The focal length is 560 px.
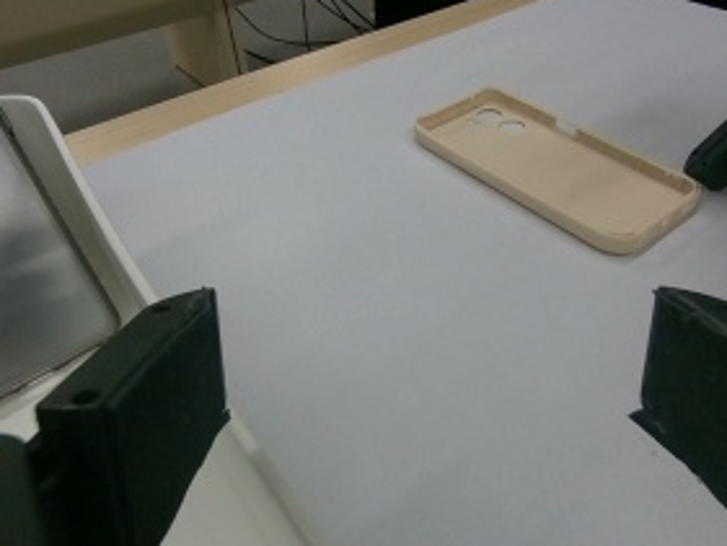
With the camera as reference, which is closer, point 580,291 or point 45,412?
point 45,412

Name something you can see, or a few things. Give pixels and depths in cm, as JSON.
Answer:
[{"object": "white bin", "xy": [60, 151], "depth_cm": 20.4}, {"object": "beige phone case", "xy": [560, 169], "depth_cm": 34.3}]

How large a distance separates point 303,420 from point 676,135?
1.007 feet

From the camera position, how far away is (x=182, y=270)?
11.75 inches

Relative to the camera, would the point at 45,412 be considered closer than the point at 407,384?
Yes

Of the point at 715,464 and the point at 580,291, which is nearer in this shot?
the point at 715,464

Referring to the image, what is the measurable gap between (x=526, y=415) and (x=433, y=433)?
0.039 m

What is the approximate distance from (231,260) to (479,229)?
0.135 metres

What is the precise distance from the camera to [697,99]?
0.395m

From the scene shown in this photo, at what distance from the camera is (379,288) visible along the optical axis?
0.916 ft

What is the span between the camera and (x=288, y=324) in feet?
0.873

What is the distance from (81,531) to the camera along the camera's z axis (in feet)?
0.228

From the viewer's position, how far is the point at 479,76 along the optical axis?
44.4 cm

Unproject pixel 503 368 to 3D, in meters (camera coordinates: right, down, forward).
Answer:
(0.060, 0.041, 0.239)

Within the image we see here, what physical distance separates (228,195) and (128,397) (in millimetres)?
288

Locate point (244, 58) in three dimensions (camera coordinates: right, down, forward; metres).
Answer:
(-0.363, -0.660, 1.751)

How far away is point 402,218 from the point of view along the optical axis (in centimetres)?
31.8

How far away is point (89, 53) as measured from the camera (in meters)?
2.314
